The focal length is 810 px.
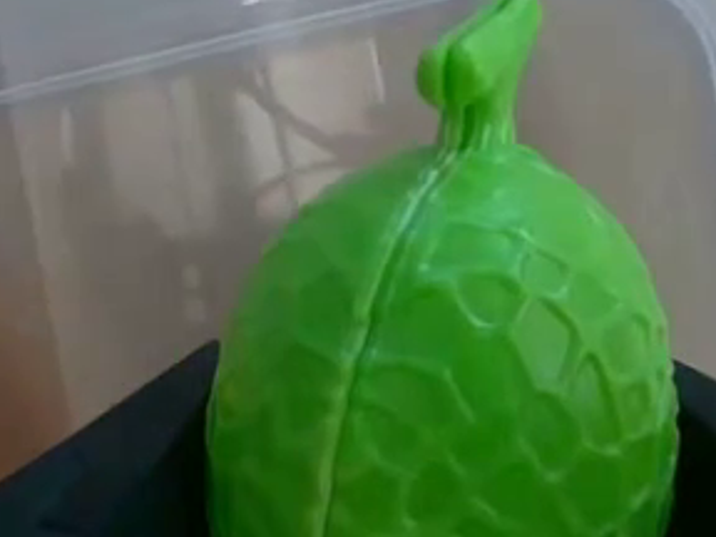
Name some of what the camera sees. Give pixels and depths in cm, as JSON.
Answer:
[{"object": "green bumpy fruit", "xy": [443, 446], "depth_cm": 6.8}]

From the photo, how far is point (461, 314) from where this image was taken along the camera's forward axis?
69 mm

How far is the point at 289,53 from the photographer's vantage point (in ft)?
0.42

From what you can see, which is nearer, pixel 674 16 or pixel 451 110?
pixel 451 110

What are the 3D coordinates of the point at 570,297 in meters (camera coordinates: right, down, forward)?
(0.019, 0.002, 0.072)

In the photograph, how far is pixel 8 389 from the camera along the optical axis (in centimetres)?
13.7

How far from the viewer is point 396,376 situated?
0.225 feet

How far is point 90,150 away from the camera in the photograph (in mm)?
131

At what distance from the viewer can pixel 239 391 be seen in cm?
7.7

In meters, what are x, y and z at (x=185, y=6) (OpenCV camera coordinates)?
(-0.028, -0.042, 0.127)

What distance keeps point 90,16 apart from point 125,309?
4.8 centimetres

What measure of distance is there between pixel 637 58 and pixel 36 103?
3.80 inches

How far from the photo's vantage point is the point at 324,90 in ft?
0.42

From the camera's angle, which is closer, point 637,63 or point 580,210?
point 580,210

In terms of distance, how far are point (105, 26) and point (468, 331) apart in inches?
3.53

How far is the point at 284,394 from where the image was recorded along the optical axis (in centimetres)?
7.2
